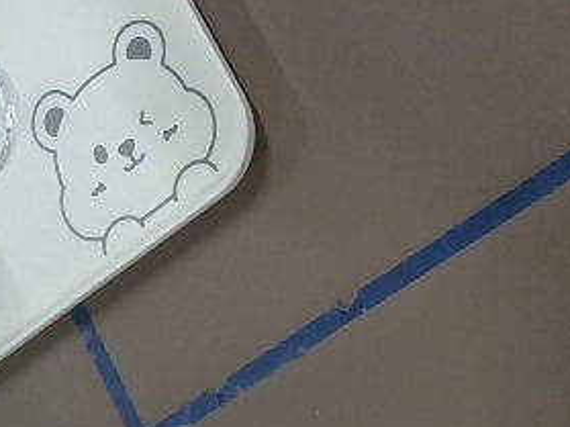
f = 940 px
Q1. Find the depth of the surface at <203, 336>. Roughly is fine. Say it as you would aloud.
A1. Eighteen inches

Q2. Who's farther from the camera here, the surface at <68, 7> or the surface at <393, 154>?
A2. The surface at <68, 7>

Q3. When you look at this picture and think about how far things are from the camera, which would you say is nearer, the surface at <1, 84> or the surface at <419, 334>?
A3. The surface at <419, 334>

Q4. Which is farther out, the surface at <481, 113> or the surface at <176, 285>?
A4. The surface at <176, 285>

